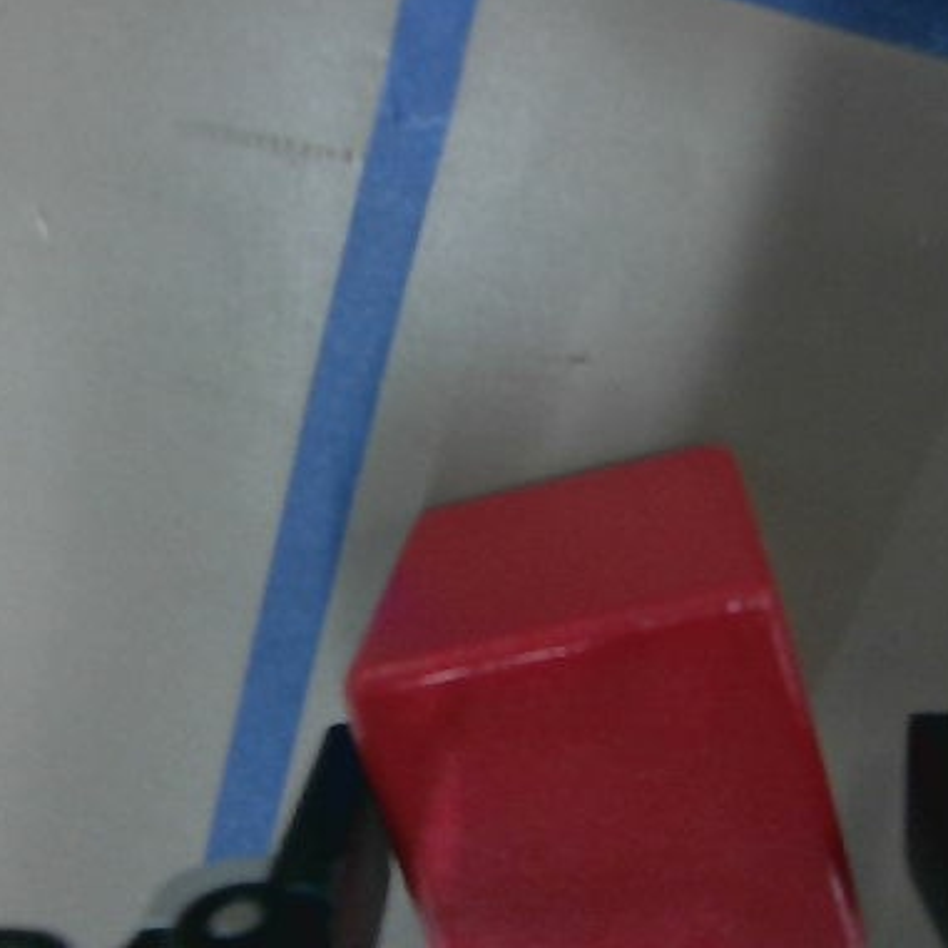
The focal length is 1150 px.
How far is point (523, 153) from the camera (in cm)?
15.8
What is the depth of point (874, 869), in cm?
18.5
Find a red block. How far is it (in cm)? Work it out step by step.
Pixel: (585, 735)
Opposite edges: (377, 789), (799, 691)
Size in the image = √((799 − 377)² + (789 − 691)²) = 433 px
Physical size ≈ 4.8 cm
Depth = focal length × physical size ÷ size in the image = 1150 × 4.8 ÷ 433 = 12.7 cm
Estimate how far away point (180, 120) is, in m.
0.16
